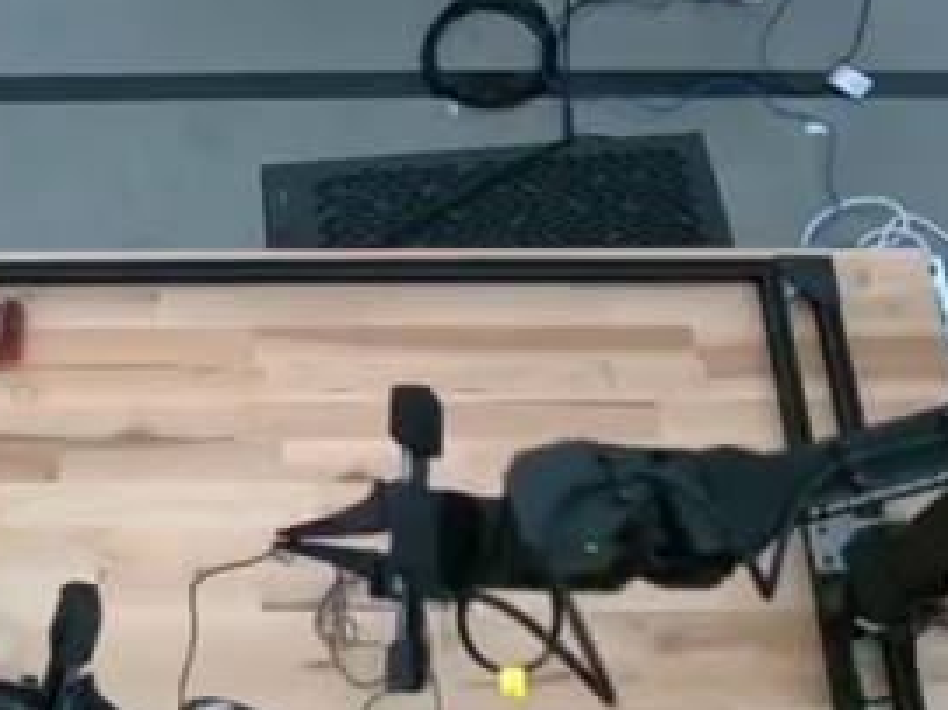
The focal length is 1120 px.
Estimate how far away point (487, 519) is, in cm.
65.4
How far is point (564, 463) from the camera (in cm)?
58.6
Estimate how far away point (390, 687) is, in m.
0.65
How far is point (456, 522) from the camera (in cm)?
62.6
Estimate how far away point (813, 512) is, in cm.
64.7
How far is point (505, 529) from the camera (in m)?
0.65
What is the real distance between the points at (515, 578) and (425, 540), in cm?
8.2
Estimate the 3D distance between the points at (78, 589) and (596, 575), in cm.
29.8
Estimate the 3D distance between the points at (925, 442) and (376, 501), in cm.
31.6
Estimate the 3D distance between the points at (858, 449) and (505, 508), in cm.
20.5
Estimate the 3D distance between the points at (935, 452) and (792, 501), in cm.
8.4
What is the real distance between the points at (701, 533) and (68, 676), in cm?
36.3
